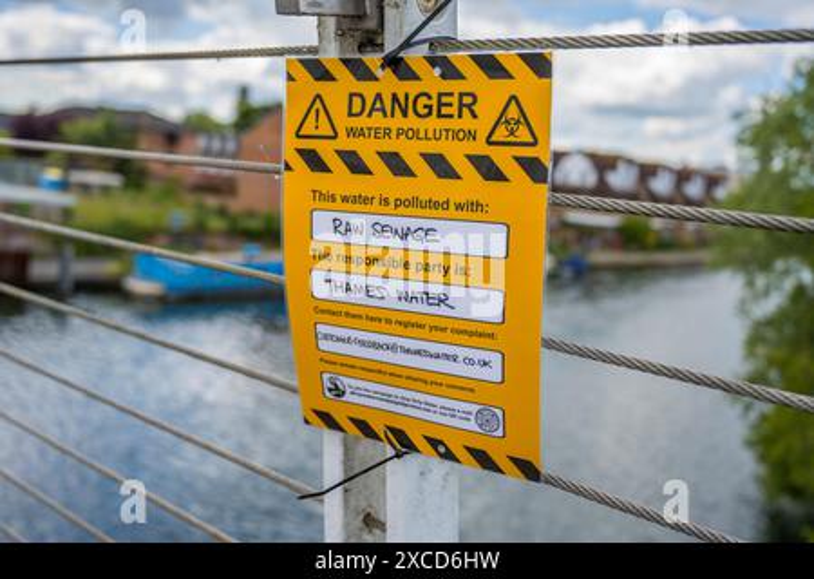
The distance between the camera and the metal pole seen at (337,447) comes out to 1.187 metres.
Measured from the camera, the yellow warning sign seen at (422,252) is 1.088 metres away.
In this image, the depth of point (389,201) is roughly 1.103 metres.
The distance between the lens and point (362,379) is 1.148 metres.
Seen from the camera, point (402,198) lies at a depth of 1.096 metres.
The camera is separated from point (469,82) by 1.058 metres.
